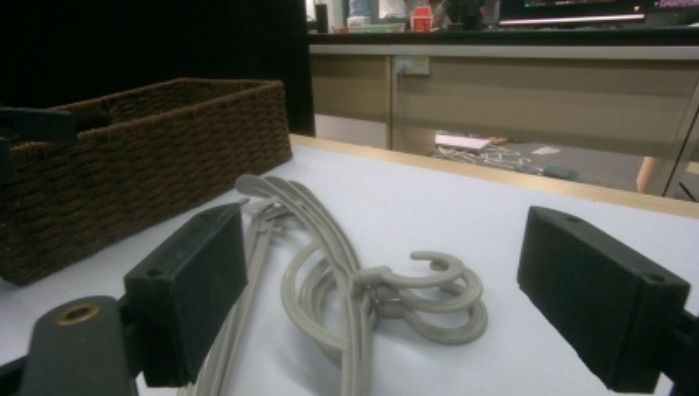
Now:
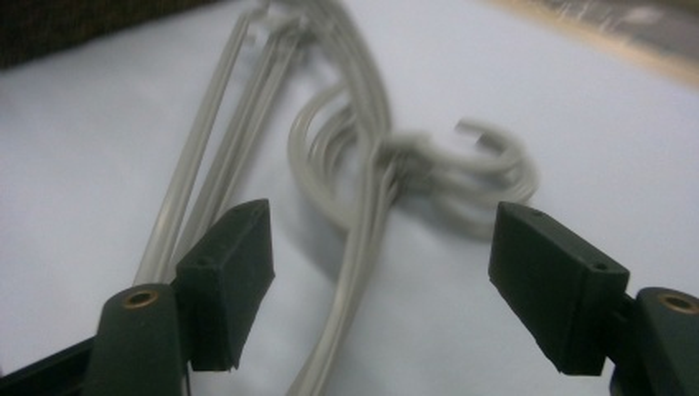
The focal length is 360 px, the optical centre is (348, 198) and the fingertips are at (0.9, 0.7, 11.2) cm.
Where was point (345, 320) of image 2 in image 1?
out of view
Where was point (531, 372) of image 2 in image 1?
out of view
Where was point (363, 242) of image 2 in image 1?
[355, 359]
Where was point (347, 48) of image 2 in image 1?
[315, 216]
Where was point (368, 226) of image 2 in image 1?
[357, 346]
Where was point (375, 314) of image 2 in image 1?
out of view
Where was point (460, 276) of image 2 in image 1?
[446, 379]
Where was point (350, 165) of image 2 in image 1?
[333, 306]
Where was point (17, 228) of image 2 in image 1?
out of view
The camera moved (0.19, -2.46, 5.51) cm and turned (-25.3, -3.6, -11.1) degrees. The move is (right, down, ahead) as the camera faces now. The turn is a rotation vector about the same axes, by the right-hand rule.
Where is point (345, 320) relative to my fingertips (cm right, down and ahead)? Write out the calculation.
Same point in image 1: out of view, so can't triangulate
Estimated depth ~ 17.4 cm
Right of the camera = (x - centre x) * depth / focal length = (345 - 348) * 17.4 / 360 = -0.1 cm
Down from the camera = (y - centre y) * depth / focal length = (320 - 198) * 17.4 / 360 = 5.9 cm
From the fingertips = (right, down, depth) - fingertips = (-0.1, 5.9, 17.4) - (0.9, 0.7, 11.2) = (-1.0, 5.2, 6.2) cm
Between the fingers? no
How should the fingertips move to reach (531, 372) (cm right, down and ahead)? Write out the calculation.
Same point in image 1: out of view, so can't triangulate
Estimated depth ~ 16.9 cm
Right of the camera ~ 8.7 cm
Down from the camera ~ 8.3 cm
From the fingertips = (right, down, depth) - fingertips = (8.7, 8.3, 16.9) - (0.9, 0.7, 11.2) = (7.8, 7.6, 5.7) cm
Between the fingers? no
